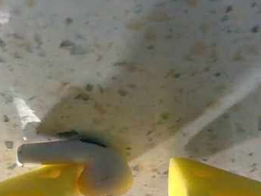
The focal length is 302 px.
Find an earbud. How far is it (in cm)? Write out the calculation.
Location: (97, 168)
Edges: (18, 150), (132, 181)
Apparent span = √((132 - 18)² + (181 - 150)²) = 118 px
True span ≈ 3.5 cm
Distance = focal length × true span / apparent span = 302 × 3.5 / 118 = 9.0 cm
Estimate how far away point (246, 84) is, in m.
0.076
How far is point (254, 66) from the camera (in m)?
0.073
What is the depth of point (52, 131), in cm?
8.4
